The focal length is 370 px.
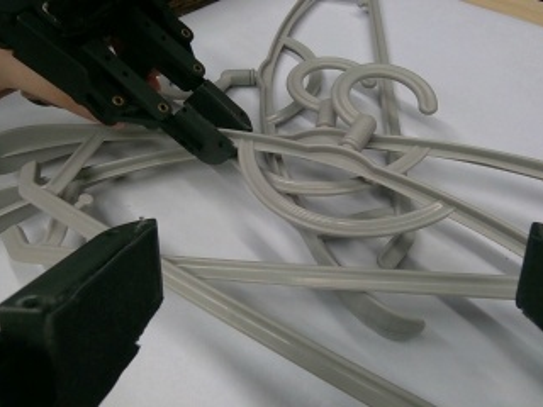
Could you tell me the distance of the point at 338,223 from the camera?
181 mm

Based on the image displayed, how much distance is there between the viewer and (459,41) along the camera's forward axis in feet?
1.05

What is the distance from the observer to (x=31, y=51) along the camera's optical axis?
0.576 feet

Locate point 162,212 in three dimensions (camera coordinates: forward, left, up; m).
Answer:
(0.239, 0.068, -0.006)

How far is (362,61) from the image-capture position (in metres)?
0.32

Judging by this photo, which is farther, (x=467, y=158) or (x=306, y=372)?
(x=467, y=158)

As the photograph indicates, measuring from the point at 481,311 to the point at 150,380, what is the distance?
0.16m

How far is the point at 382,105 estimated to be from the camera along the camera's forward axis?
0.28m

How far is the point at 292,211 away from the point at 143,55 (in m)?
0.13

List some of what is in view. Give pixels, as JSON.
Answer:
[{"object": "hangers", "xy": [341, 170]}]

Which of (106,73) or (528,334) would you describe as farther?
(106,73)

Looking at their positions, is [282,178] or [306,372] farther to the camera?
[282,178]

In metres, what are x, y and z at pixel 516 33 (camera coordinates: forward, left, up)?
(0.318, -0.224, 0.156)

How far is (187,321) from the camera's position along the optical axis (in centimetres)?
19.3

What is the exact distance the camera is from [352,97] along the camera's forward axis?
285mm

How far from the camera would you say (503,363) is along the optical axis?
160 millimetres

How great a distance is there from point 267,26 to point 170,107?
0.21 m

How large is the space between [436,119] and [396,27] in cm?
13.5
